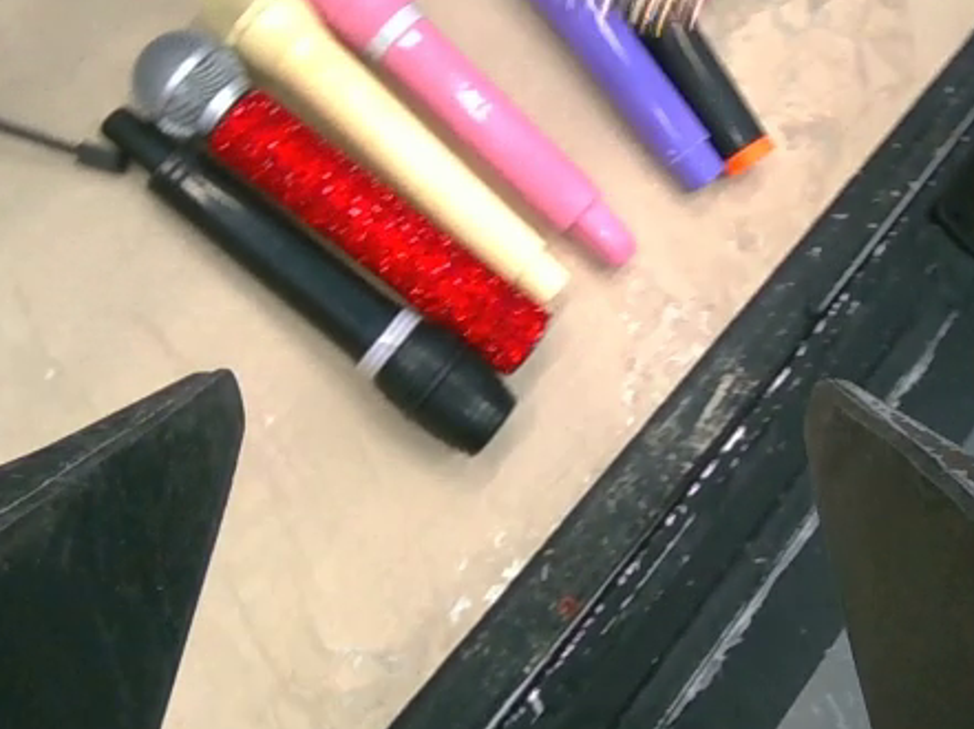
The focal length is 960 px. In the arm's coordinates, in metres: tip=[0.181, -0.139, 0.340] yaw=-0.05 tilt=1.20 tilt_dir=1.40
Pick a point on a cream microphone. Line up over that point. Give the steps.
Cream microphone: at (255, 9)
Going straight down, the gripper lands at: (340, 511)
Error right in the image ≈ -0.063 m
Error up in the image ≈ 0.227 m
Image right, in the arm's axes = (cos(yaw), sin(yaw)) = (cos(-0.05), sin(-0.05)) = (0.999, -0.050)
Image up, in the arm's axes = (-sin(yaw), cos(yaw)) = (0.050, 0.999)
Move = error right × image right + error up × image up = -0.063 × (0.999, -0.050) + 0.227 × (0.050, 0.999) = (-0.052, 0.230) m
Target = tip + move = (0.181, -0.139) + (-0.052, 0.230) = (0.129, 0.091) m
Length of the move = √((-0.052)² + 0.230²) = 0.236 m
Lined up before the move (within 0.02 m)? 0.236 ≥ 0.02, so no
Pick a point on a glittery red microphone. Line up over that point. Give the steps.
Glittery red microphone: at (195, 93)
Going straight down, the gripper lands at: (340, 511)
Error right in the image ≈ -0.084 m
Error up in the image ≈ 0.180 m
Image right, in the arm's axes = (cos(yaw), sin(yaw)) = (cos(-0.05), sin(-0.05)) = (0.999, -0.050)
Image up, in the arm's axes = (-sin(yaw), cos(yaw)) = (0.050, 0.999)
Move = error right × image right + error up × image up = -0.084 × (0.999, -0.050) + 0.180 × (0.050, 0.999) = (-0.075, 0.184) m
Target = tip + move = (0.181, -0.139) + (-0.075, 0.184) = (0.106, 0.045) m
Length of the move = √((-0.075)² + 0.184²) = 0.199 m
Lined up before the move (within 0.02 m)? 0.199 ≥ 0.02, so no
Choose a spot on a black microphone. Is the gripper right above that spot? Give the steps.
Black microphone: at (422, 365)
Going straight down, the gripper lands at: (340, 511)
Error right in the image ≈ 0.029 m
Error up in the image ≈ 0.064 m
Image right, in the arm's axes = (cos(yaw), sin(yaw)) = (cos(-0.05), sin(-0.05)) = (0.999, -0.050)
Image up, in the arm's axes = (-sin(yaw), cos(yaw)) = (0.050, 0.999)
Move = error right × image right + error up × image up = 0.029 × (0.999, -0.050) + 0.064 × (0.050, 0.999) = (0.032, 0.062) m
Target = tip + move = (0.181, -0.139) + (0.032, 0.062) = (0.213, -0.077) m
Length of the move = √(0.032² + 0.062²) = 0.070 m
Lined up (within 0.02 m)? 0.070 ≥ 0.02, so no
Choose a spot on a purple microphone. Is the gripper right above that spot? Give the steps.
Purple microphone: at (593, 27)
Going straight down, the gripper lands at: (340, 511)
Error right in the image ≈ 0.113 m
Error up in the image ≈ 0.259 m
Image right, in the arm's axes = (cos(yaw), sin(yaw)) = (cos(-0.05), sin(-0.05)) = (0.999, -0.050)
Image up, in the arm's axes = (-sin(yaw), cos(yaw)) = (0.050, 0.999)
Move = error right × image right + error up × image up = 0.113 × (0.999, -0.050) + 0.259 × (0.050, 0.999) = (0.126, 0.253) m
Target = tip + move = (0.181, -0.139) + (0.126, 0.253) = (0.307, 0.114) m
Length of the move = √(0.126² + 0.253²) = 0.283 m
Lined up (within 0.02 m)? 0.283 ≥ 0.02, so no
